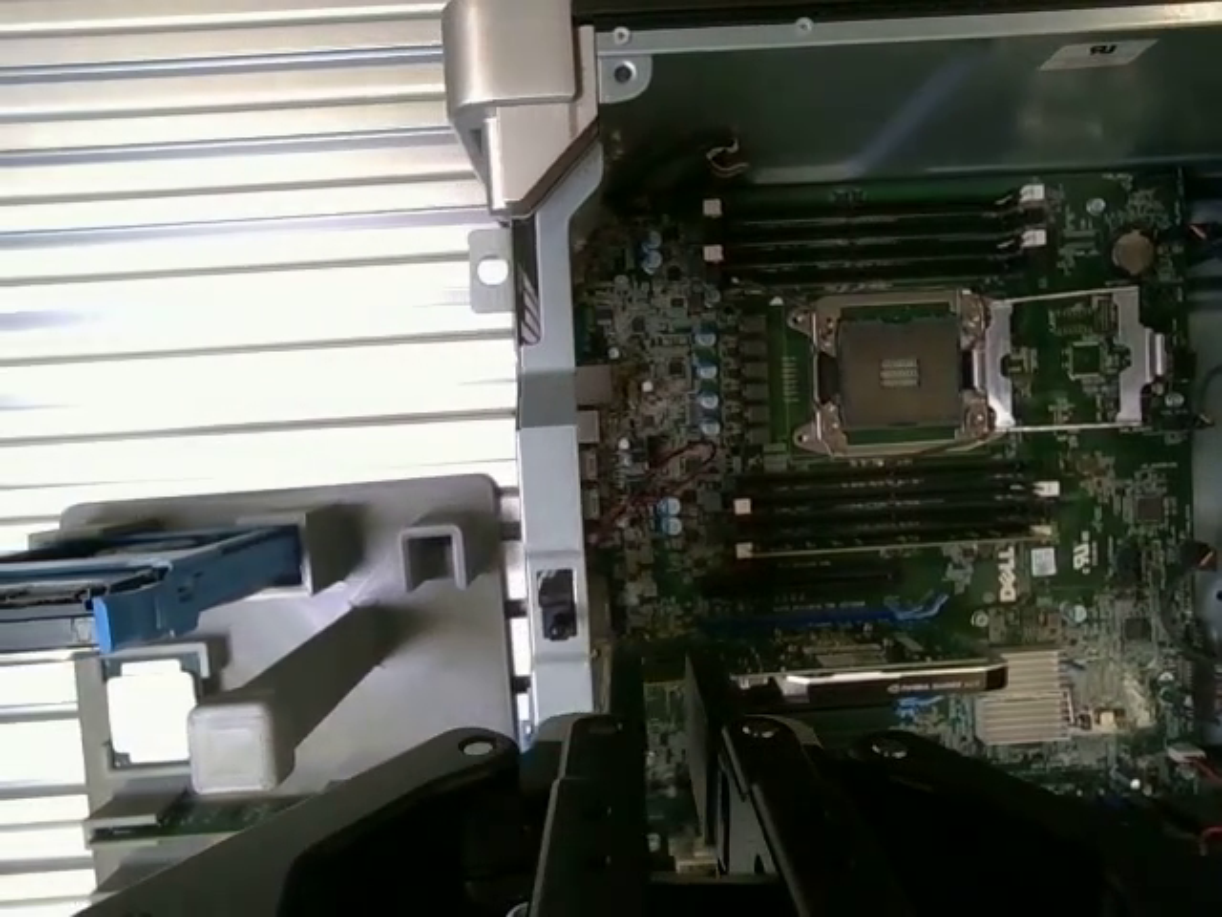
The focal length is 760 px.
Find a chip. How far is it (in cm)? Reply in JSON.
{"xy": [902, 377], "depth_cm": 35.5}
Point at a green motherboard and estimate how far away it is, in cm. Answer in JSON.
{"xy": [888, 411], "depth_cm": 35.6}
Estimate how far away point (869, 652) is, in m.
0.309
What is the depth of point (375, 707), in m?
0.379
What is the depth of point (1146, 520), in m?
0.360
